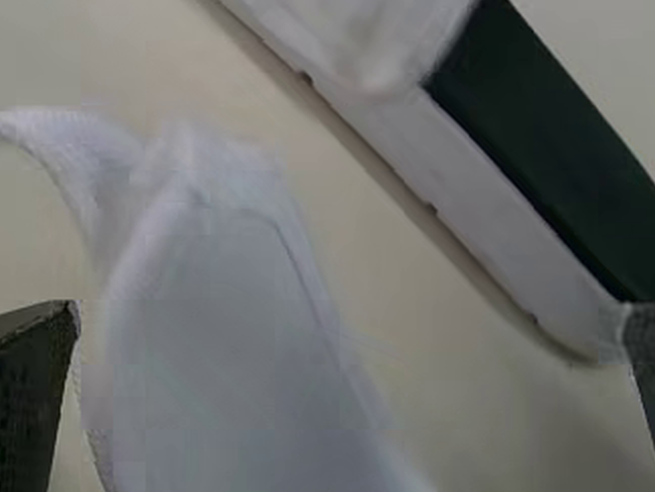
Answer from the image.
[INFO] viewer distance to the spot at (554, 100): 25.5 cm
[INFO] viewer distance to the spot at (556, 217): 21.9 cm
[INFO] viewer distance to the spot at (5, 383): 7.4 cm
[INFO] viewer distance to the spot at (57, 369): 8.9 cm
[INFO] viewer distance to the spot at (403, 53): 20.4 cm
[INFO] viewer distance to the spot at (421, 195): 22.7 cm
